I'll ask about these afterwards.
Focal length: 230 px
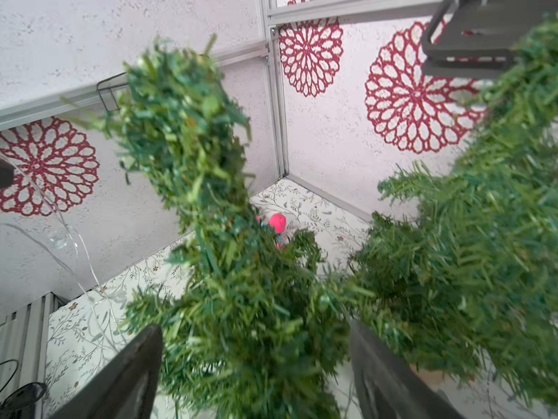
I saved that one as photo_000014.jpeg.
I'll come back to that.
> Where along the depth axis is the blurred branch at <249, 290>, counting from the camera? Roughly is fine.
Maybe 117 mm.
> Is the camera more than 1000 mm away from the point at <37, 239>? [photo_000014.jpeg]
No
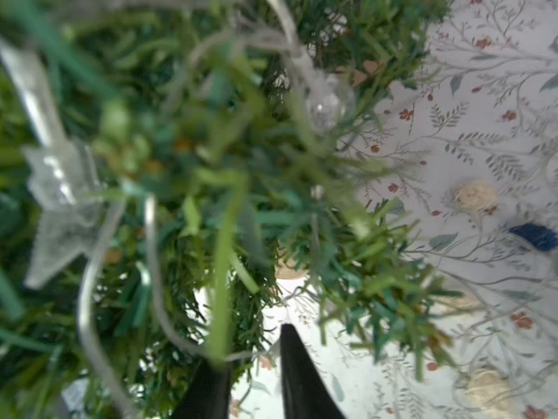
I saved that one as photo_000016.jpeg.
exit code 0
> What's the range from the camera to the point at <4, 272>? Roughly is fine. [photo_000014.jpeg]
About 456 mm from the camera.
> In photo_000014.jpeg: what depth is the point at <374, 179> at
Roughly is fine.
Maybe 597 mm.
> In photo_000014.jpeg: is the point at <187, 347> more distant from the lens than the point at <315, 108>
No
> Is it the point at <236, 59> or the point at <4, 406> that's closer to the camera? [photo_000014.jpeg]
The point at <4, 406> is the nearer one.
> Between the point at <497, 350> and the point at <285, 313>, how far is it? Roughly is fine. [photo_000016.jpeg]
Close to 211 mm.
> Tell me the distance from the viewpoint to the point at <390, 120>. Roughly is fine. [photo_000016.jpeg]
It's roughly 340 mm from the lens.
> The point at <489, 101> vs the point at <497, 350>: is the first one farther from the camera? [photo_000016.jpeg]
Yes
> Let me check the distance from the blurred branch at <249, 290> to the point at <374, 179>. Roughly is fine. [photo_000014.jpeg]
Best guess: 549 mm.
